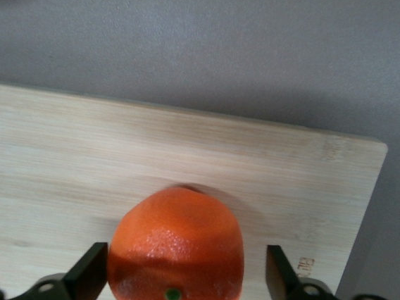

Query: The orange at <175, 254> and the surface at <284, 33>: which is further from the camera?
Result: surface at <284, 33>
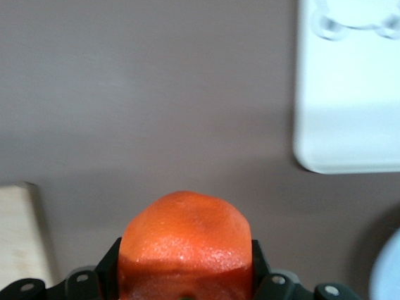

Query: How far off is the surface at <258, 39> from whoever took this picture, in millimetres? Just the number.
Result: 312
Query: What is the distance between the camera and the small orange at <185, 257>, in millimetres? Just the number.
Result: 115
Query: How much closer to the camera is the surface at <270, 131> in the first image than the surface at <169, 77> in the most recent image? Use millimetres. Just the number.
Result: 162
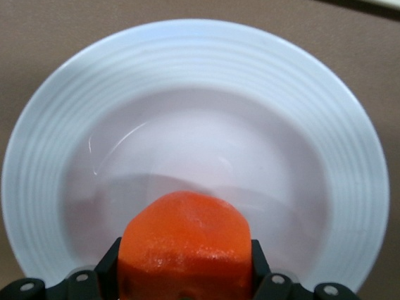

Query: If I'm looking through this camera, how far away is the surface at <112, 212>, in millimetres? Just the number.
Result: 182
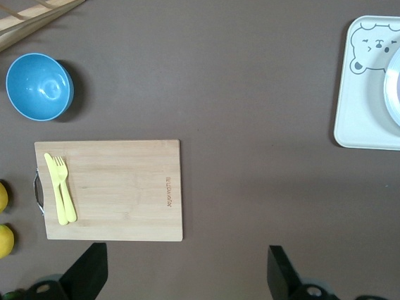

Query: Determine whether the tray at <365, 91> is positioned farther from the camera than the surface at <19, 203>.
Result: No.
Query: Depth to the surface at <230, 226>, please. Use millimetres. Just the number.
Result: 634
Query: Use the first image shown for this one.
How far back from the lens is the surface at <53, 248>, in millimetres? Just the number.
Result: 188
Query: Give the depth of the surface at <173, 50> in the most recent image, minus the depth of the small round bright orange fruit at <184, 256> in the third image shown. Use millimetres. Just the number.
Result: 470
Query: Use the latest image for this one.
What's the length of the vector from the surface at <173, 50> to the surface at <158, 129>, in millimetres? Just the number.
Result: 169
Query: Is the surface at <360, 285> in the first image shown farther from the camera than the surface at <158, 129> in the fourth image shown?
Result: No.
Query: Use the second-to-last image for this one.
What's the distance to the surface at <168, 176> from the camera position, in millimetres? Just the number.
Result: 171
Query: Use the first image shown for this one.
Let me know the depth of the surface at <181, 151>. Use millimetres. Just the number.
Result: 165
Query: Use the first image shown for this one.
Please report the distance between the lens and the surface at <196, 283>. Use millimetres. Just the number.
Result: 122
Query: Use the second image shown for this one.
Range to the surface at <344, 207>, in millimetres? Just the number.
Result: 345
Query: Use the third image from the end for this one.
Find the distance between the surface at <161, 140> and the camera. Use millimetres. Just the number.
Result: 334
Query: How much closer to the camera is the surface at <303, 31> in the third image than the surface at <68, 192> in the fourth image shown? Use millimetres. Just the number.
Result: 474
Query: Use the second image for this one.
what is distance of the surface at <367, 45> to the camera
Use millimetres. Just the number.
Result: 308
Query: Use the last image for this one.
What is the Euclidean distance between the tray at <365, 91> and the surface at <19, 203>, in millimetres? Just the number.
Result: 828
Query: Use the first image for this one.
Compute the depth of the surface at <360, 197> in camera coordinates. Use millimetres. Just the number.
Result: 166
